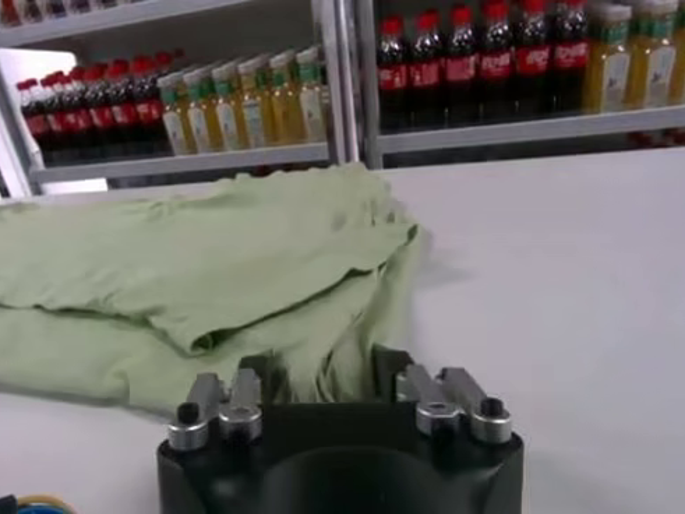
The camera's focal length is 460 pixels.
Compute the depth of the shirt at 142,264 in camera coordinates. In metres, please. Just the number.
0.376
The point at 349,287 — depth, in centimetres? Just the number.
30.2
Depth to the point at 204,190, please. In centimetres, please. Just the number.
58.5
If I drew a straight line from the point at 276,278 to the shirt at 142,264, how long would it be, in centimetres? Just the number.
13.2
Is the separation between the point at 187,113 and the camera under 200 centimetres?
Yes
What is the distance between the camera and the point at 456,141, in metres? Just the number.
1.030
